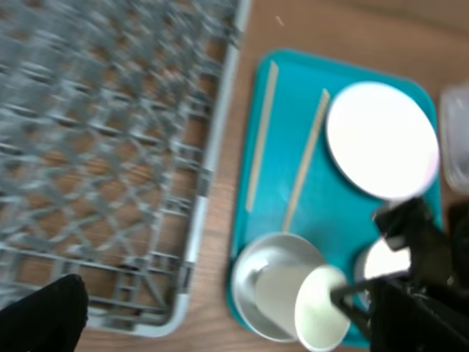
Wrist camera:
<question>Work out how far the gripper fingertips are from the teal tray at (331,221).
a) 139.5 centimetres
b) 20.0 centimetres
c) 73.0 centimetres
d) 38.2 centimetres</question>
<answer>d</answer>
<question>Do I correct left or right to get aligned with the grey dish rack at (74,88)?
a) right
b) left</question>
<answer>b</answer>
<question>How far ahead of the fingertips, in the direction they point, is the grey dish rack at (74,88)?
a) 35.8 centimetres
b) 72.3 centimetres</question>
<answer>a</answer>
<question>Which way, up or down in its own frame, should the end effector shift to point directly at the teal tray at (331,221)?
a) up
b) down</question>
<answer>b</answer>
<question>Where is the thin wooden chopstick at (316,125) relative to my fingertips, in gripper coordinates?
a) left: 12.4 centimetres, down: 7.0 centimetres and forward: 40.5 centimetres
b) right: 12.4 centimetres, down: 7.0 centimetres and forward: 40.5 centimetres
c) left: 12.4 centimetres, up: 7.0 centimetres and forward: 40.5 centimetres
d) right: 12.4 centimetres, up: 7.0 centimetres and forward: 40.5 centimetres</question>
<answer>b</answer>
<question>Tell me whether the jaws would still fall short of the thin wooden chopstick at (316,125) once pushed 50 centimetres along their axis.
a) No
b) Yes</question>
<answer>a</answer>
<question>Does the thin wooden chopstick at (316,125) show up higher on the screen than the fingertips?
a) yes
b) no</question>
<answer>a</answer>
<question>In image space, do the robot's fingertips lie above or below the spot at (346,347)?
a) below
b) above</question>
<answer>b</answer>
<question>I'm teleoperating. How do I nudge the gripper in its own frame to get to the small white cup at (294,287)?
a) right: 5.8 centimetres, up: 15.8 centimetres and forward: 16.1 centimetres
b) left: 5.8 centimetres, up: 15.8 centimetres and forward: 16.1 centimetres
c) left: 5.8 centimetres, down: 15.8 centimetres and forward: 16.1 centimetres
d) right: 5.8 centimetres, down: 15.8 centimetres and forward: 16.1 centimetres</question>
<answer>d</answer>
